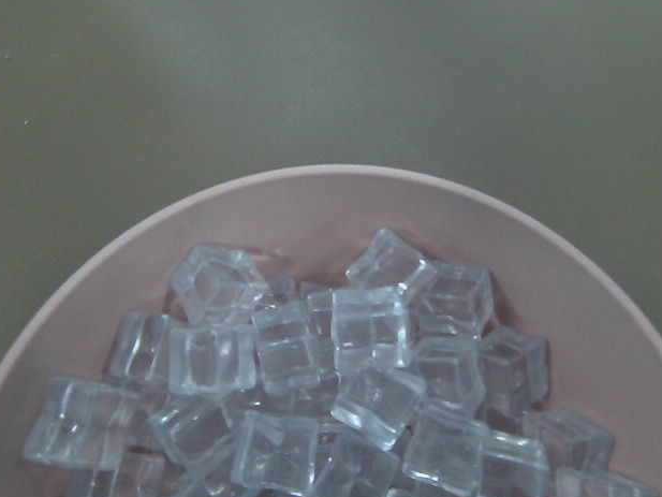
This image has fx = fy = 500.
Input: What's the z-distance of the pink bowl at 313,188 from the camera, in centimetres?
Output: 19.0 cm
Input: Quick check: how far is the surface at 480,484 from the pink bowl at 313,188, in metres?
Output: 0.119 m
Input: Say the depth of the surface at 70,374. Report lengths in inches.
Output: 7.1 in
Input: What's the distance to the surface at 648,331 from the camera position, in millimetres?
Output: 182 mm
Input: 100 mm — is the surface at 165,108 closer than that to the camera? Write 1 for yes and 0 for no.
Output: 0
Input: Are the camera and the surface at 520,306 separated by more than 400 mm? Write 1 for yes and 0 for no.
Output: 0
